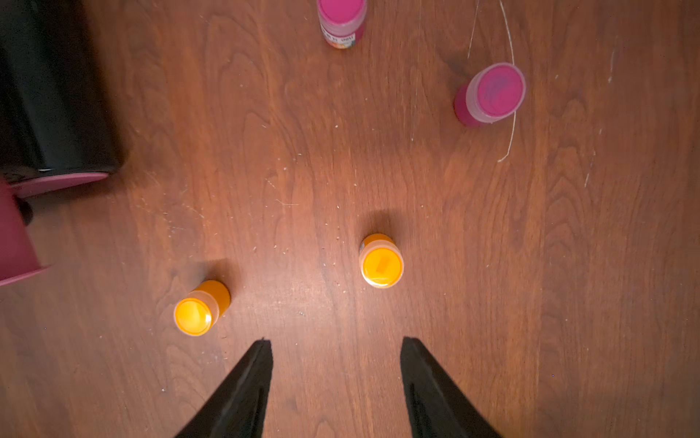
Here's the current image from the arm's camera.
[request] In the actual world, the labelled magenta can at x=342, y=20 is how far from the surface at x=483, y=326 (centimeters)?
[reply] About 26.2 centimeters apart.
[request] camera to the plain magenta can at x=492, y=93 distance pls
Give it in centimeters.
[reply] Roughly 16.5 centimeters.
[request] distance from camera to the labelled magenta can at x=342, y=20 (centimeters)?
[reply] About 16.4 centimeters from the camera.
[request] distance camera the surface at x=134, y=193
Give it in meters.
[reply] Looks like 0.223 meters.
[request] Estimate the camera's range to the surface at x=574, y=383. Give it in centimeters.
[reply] Maybe 23.2 centimeters.
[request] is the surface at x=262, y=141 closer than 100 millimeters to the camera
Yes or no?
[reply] no
